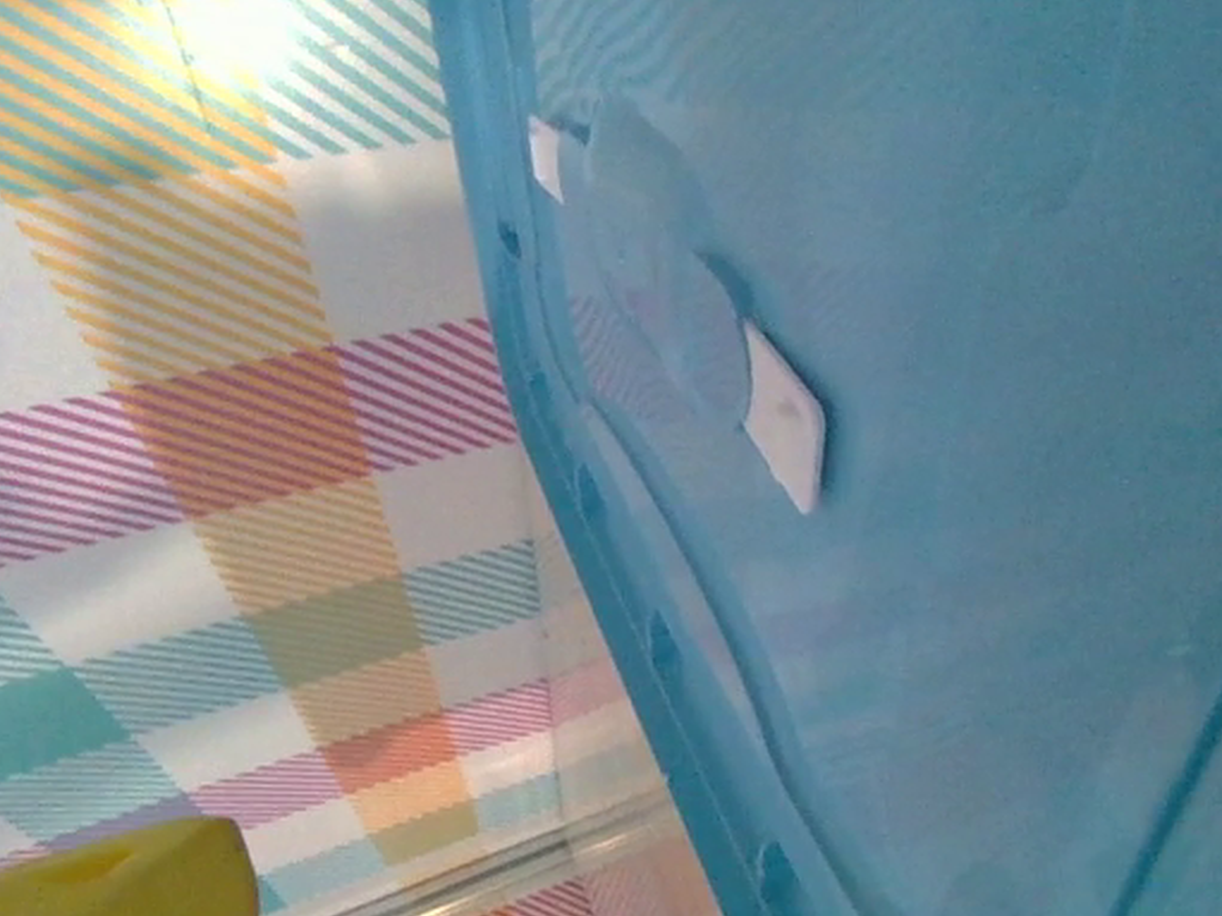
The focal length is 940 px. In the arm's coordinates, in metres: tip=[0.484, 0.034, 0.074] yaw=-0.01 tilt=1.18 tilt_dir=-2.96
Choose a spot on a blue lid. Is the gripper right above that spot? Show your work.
Blue lid: at (1060, 733)
Spot straight below the gripper: (1121, 704)
Gap right in the image ≈ -0.006 m
Gap up in the image ≈ -0.012 m
Image right, in the arm's axes = (cos(yaw), sin(yaw)) = (cos(-0.01), sin(-0.01)) = (1.000, -0.010)
Image up, in the arm's axes = (-sin(yaw), cos(yaw)) = (0.010, 1.000)
Move = gap right × image right + gap up × image up = -0.006 × (1.000, -0.010) + (-0.012) × (0.010, 1.000) = (-0.006, -0.012) m
Goal = tip + move = (0.484, 0.034) + (-0.006, -0.012) = (0.478, 0.022) m
Length of the move = √((-0.006)² + (-0.012)²) = 0.013 m
Lined up (within 0.02 m)? 0.013 < 0.02, so yes
